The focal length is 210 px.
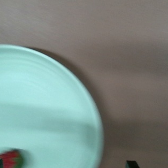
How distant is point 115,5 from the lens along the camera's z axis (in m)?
0.216

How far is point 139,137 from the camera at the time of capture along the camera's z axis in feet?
0.802

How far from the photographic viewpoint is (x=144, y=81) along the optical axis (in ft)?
0.755

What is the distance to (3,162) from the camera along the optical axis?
254 millimetres

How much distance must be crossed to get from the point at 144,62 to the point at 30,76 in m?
0.127

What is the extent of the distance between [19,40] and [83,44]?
71 millimetres

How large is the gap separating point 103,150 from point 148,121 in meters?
0.064

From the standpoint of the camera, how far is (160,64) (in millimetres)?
225

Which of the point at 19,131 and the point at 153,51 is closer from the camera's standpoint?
the point at 153,51

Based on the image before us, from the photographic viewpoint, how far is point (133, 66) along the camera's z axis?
0.228 metres

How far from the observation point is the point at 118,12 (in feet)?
0.712

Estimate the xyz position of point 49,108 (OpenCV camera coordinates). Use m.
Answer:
(-0.040, 0.028, 0.239)

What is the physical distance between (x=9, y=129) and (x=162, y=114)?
18.2cm

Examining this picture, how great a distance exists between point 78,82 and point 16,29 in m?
0.092

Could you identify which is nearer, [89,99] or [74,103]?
[89,99]

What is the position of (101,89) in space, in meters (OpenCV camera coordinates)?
(0.019, 0.007, 0.235)

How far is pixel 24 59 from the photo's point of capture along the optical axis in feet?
0.733

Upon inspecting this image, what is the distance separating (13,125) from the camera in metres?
0.247

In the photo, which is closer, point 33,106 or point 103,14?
point 103,14

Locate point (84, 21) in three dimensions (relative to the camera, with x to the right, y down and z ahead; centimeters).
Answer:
(0.1, -6.6, 22.0)

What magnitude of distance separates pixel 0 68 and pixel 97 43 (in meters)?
0.112
